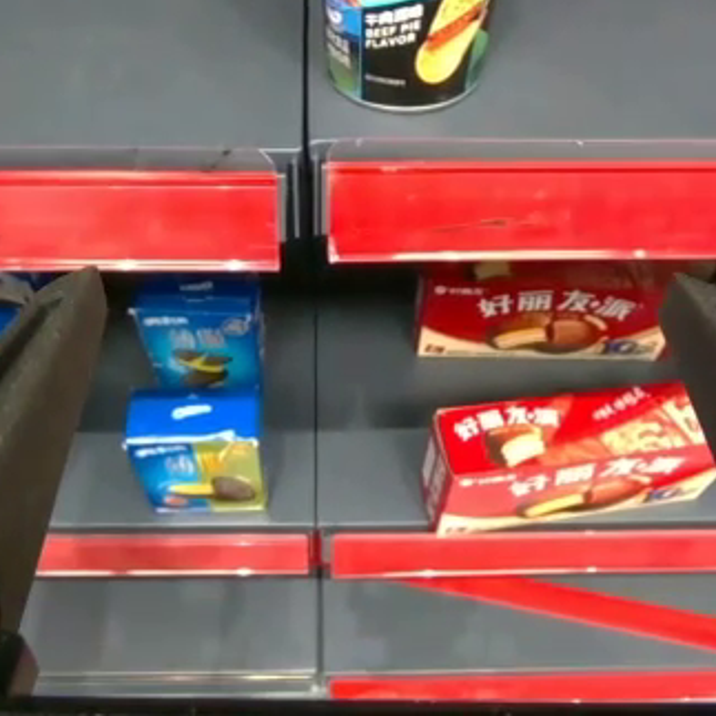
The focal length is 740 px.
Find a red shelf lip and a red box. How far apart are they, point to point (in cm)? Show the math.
Red shelf lip: pixel (420, 209), depth: about 27.3 cm
Red box: pixel (564, 457), depth: about 49.6 cm
Gap across the image: about 18.2 cm
Depth gap = 49.6 - 27.3 = 22.3 cm
Distance = sqrt(gap across the image^2 + depth gap^2) = sqrt(18.2^2 + 22.3^2) = 28.8 cm
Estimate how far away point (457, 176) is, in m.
0.27
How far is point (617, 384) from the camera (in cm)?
63.7
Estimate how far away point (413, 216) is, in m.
0.27
